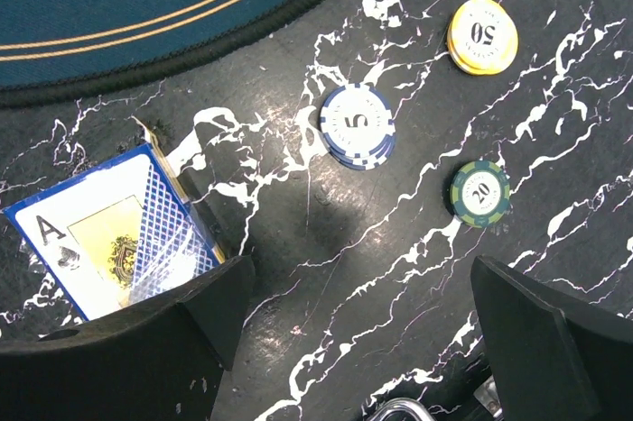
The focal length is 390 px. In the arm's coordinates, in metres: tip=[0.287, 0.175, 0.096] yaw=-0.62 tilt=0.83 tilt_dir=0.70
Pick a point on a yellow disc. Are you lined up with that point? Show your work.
Yellow disc: at (481, 31)
Going straight down, the gripper lands at: (324, 236)
Error right in the picture ≈ 0.092 m
Error up in the picture ≈ 0.119 m
Picture right, in the arm's axes = (cos(yaw), sin(yaw)) = (cos(-0.62), sin(-0.62)) = (0.814, -0.581)
Picture up, in the arm's axes = (-sin(yaw), cos(yaw)) = (0.581, 0.814)
Move = error right × picture right + error up × picture up = 0.092 × (0.814, -0.581) + 0.119 × (0.581, 0.814) = (0.144, 0.043) m
Target = tip + move = (0.287, 0.175) + (0.144, 0.043) = (0.431, 0.218) m
Length of the move = √(0.144² + 0.043²) = 0.150 m
Lined up (within 0.02 m)? 0.150 ≥ 0.02, so no
